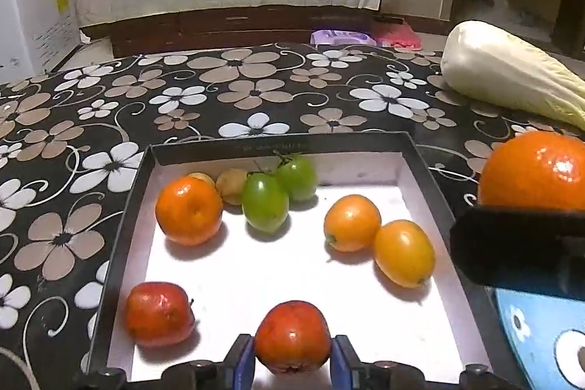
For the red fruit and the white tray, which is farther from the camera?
white tray

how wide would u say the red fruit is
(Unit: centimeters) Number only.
2.8

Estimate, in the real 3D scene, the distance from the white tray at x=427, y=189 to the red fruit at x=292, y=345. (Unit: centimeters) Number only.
14.0

